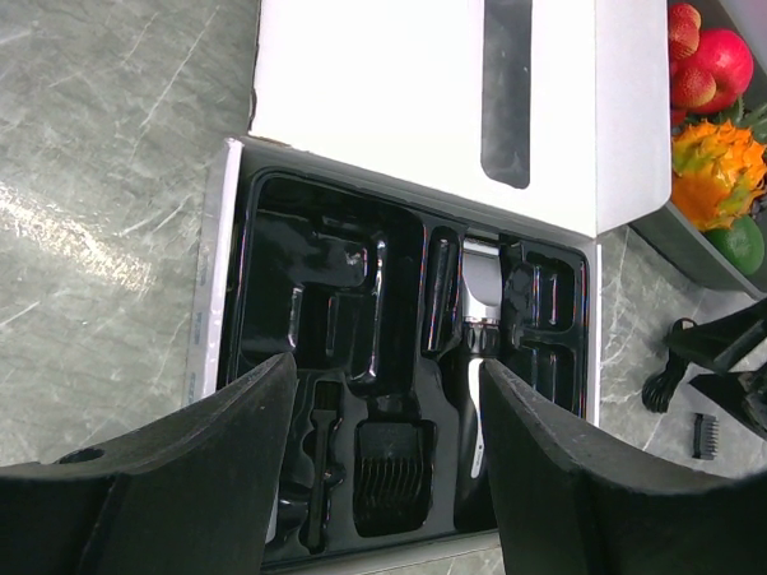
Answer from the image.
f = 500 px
(1) From the camera's view, which side of the slim black-and-silver clipper, right or left, is nearer to the gripper?
A) right B) left
Solution: B
(2) From the camera's view, which side of the gripper is the slim black-and-silver clipper on, right or left?
A) right B) left
Solution: A
(3) Printing this photo line by line beginning at the top, would the slim black-and-silver clipper start printing later than the ribbed comb guard?
A) no B) yes
Solution: A
